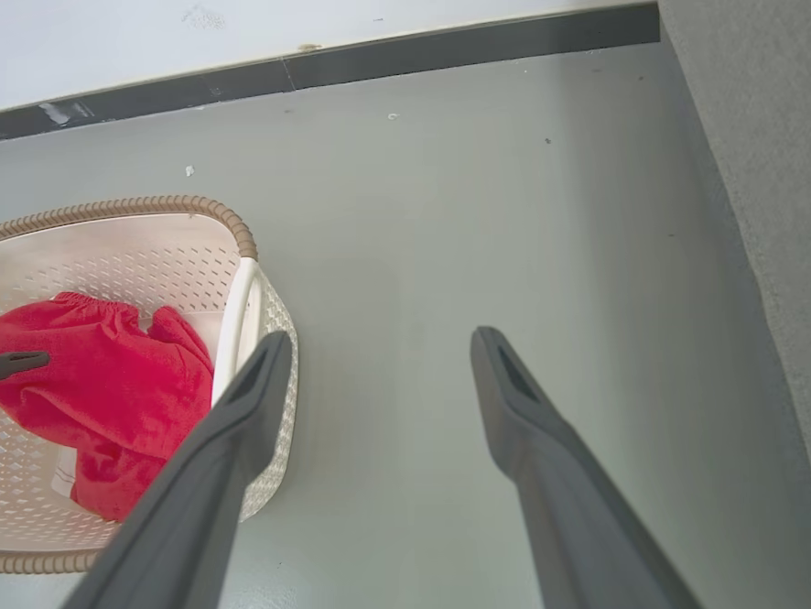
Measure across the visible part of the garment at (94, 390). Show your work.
Physical size ≈ 14.0 cm
Opposite edges: (39, 435), (183, 319)
Size in the image = √((183 - 39)² + (435 - 319)²) = 185 px
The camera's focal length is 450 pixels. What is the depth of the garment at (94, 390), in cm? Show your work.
Distance = focal length · physical size / size in the image = 450 · 14.0 / 185 = 34.1 cm
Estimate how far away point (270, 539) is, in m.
0.347
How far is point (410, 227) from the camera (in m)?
0.432
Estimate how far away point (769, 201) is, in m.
0.218
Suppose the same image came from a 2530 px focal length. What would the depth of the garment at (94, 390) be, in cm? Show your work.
Distance = focal length · physical size / size in the image = 2530 · 14.0 / 185 = 191.5 cm
